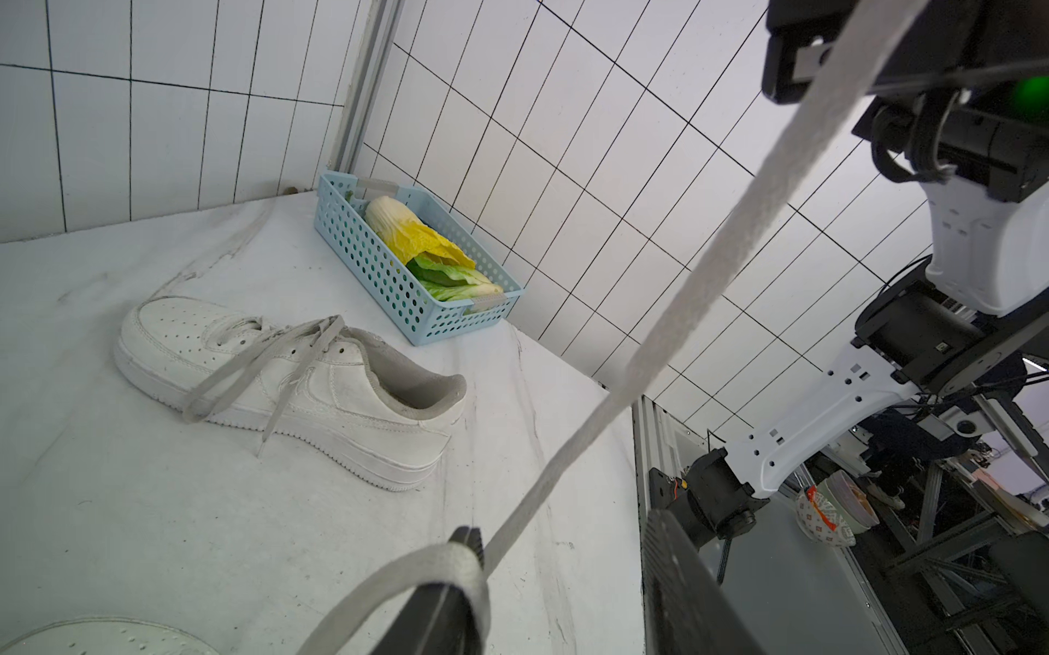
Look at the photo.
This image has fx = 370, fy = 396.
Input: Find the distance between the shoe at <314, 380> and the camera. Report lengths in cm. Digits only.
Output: 29.2
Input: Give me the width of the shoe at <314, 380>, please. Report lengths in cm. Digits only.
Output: 9.3
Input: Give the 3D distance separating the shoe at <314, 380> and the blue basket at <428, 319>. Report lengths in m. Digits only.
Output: 0.187
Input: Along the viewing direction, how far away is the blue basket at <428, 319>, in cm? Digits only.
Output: 46.9
